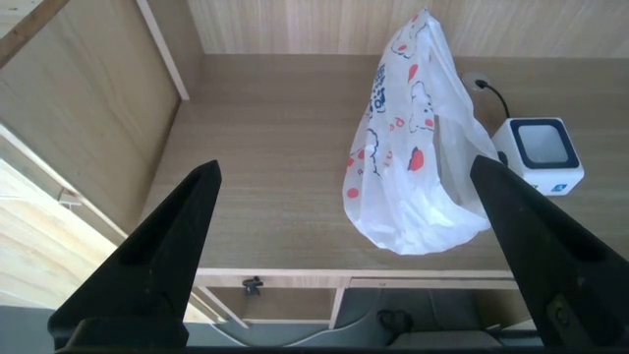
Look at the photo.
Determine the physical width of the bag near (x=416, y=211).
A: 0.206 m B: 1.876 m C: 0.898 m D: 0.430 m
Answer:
A
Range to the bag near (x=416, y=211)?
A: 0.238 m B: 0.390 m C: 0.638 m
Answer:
B
